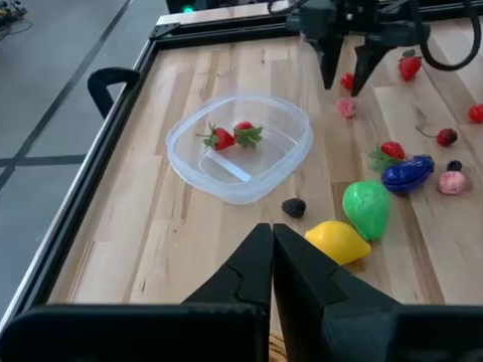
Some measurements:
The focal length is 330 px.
Question: If the green fruit at (x=366, y=197) must leave the photo by the nearest side, which way does it travel, left or right?
Answer: Right.

Question: If this shot were printed on clear film and looked at from the back, would the green fruit at (x=366, y=197) appear on the left or right of the strawberry at (x=248, y=132)?
Answer: Left.

